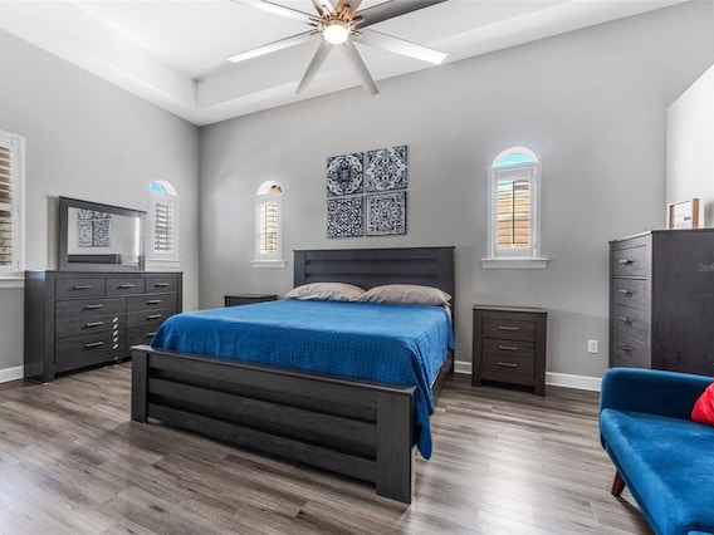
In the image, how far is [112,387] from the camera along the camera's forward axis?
10.2ft

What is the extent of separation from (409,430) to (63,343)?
3488 mm

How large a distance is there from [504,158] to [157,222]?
4398 mm

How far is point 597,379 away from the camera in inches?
130

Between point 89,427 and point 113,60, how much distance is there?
3698 millimetres

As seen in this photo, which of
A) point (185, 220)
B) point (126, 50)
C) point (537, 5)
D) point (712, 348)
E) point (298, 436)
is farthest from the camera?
point (185, 220)

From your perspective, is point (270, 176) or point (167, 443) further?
point (270, 176)

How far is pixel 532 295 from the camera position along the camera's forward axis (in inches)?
139

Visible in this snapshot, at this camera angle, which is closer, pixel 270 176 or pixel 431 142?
pixel 431 142

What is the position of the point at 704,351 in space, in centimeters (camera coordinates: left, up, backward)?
(-218, -53, -234)

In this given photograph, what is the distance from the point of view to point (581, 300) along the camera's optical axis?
3385 mm

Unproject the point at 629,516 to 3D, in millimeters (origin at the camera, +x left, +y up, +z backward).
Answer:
(-1193, -1097, -1619)

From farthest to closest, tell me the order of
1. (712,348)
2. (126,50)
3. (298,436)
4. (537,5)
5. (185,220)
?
(185,220)
(126,50)
(537,5)
(712,348)
(298,436)

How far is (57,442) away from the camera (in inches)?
82.3

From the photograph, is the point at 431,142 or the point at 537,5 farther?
the point at 431,142

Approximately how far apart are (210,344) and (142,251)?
291cm

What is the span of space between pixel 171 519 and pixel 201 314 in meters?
1.34

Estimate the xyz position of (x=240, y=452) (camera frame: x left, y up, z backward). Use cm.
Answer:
(69, -109, -205)

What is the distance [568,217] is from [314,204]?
9.18 ft

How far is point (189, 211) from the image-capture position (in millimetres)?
5242

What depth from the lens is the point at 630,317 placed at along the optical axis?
109 inches

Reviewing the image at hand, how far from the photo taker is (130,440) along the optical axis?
2.14m

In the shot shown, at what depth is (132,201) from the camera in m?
4.40
